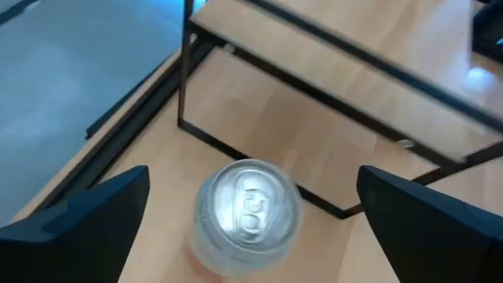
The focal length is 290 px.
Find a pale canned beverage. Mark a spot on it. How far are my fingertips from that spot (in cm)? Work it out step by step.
Where the fingertips would meet: pixel (250, 177), depth ≈ 11.0 cm
Pale canned beverage: pixel (248, 205), depth ≈ 16.1 cm
Ahead = object depth − fingertip depth = 16.1 − 11.0 = 5.1 cm
Right of the fingertips ≈ 0.4 cm
Down from the fingertips ≈ 2.5 cm
Straight-line distance = √(ahead² + right² + down²) = √(5.1² + 0.4² + 2.5²) = 5.7 cm
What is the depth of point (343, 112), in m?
0.185
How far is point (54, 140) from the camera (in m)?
1.118
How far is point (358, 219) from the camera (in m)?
0.298
